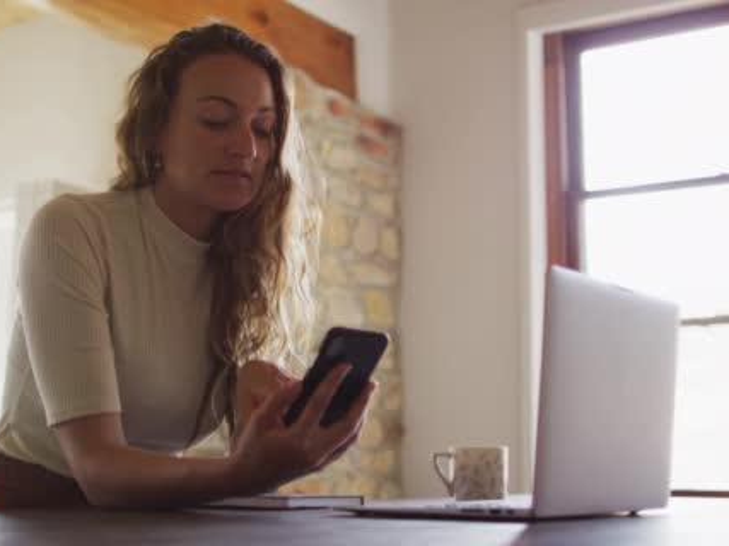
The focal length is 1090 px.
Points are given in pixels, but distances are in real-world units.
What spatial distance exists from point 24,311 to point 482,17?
2932 mm

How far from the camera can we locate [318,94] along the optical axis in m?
3.72

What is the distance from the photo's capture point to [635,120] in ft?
12.6

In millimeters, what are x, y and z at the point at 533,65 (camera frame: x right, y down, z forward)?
(605, -744, 3918)

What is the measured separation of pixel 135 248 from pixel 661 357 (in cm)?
75

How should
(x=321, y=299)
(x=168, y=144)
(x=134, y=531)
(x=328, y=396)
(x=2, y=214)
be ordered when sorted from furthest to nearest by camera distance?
(x=2, y=214) → (x=321, y=299) → (x=168, y=144) → (x=328, y=396) → (x=134, y=531)

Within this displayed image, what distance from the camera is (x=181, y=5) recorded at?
3331 mm

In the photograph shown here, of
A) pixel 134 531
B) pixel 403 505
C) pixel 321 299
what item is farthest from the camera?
pixel 321 299

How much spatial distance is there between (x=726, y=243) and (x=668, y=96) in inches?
22.0

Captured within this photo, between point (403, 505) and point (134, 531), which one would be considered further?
point (403, 505)

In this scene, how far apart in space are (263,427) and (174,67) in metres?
0.74

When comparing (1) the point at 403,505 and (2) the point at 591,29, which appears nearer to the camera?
(1) the point at 403,505

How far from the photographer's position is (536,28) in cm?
391

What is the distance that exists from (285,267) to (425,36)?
99.5 inches

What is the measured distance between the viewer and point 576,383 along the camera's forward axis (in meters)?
1.19

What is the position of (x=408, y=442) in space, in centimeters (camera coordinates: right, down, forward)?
(16, 62, 396)

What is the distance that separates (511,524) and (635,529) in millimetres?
126

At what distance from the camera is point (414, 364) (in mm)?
4001

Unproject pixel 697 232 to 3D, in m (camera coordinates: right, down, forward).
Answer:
(1.12, -0.13, 3.68)

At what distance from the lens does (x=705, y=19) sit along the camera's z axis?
3758 mm

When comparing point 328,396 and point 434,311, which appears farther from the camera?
point 434,311

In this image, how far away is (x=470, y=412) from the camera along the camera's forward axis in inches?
152

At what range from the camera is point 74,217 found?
1473mm
